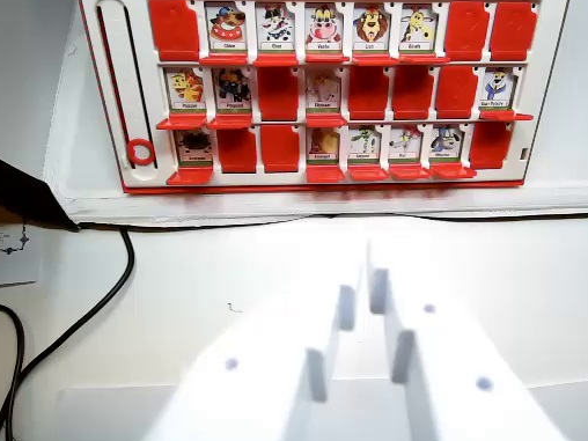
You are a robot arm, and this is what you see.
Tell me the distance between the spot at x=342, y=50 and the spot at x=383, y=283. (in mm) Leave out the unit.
224
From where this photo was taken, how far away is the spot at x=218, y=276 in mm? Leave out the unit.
310
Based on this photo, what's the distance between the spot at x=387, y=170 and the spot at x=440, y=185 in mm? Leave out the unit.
49
